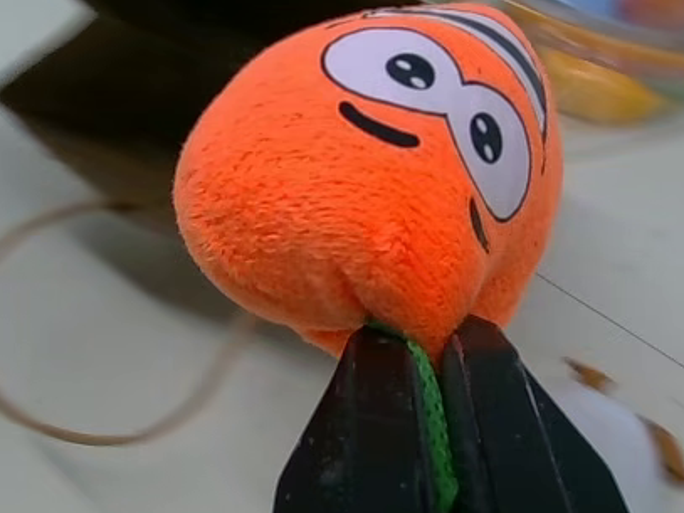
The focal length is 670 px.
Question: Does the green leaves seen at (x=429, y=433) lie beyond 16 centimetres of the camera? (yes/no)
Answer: no

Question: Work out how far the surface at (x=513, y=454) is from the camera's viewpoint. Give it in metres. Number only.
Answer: 0.067

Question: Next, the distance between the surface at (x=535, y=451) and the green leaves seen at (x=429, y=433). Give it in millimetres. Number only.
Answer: 12

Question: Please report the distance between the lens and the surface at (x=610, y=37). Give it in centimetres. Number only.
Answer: 45.0

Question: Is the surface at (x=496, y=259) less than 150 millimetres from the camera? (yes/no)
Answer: yes

